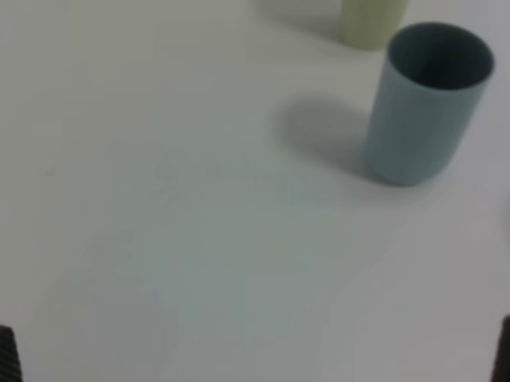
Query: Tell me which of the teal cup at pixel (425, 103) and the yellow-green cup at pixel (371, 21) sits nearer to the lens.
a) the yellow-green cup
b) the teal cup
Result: b
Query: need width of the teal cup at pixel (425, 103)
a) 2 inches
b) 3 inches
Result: b
